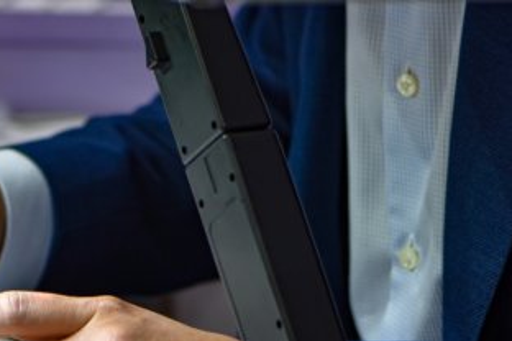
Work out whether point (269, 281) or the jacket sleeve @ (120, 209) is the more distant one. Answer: The jacket sleeve @ (120, 209) is more distant.
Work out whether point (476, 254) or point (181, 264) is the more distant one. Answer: Point (181, 264) is more distant.
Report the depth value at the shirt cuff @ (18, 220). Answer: Roughly 1.55 meters.
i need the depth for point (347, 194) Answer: It's about 1.56 meters away.
